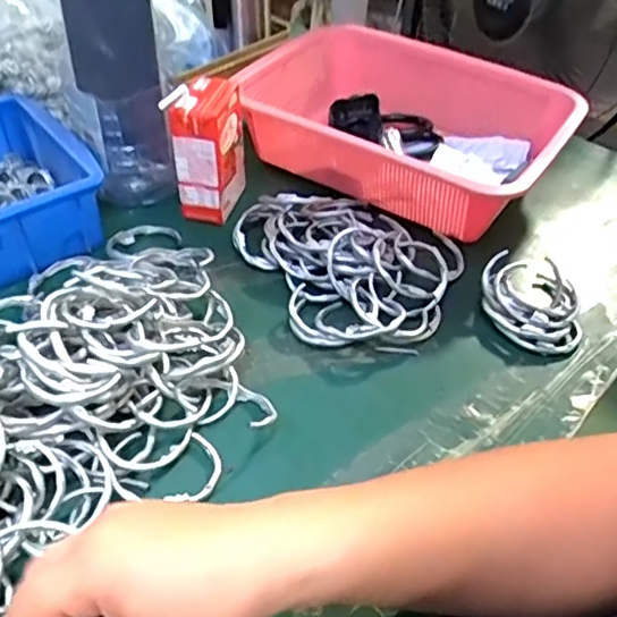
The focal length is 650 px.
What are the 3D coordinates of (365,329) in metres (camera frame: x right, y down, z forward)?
(0.042, 0.015, 0.476)

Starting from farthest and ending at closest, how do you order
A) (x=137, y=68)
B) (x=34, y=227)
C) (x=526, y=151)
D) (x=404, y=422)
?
(x=526, y=151) > (x=137, y=68) > (x=34, y=227) > (x=404, y=422)

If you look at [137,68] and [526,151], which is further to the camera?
[526,151]

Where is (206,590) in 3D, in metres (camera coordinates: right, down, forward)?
(-0.040, 0.110, 0.254)

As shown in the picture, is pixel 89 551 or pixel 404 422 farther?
pixel 404 422

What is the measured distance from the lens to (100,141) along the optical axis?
567 millimetres

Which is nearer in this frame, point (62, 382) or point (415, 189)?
point (62, 382)

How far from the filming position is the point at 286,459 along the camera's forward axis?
16.45 inches

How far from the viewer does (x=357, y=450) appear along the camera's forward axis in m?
0.43

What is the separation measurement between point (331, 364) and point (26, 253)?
257 millimetres

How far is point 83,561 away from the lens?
25.2cm

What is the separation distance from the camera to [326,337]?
484 mm

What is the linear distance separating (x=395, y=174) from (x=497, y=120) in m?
0.20

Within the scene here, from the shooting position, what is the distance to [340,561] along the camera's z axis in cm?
26.6

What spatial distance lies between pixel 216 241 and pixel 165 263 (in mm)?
67

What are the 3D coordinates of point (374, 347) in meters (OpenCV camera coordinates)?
(0.050, 0.029, 0.490)

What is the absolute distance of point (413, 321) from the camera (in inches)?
20.03

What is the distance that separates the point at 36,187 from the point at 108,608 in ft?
1.40

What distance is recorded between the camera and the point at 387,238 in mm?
543

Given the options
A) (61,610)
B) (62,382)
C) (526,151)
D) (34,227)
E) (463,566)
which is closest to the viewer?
(61,610)

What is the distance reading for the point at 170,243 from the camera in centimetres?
56.9

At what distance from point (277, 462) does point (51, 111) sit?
1.310ft

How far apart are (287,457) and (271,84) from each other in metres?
0.40
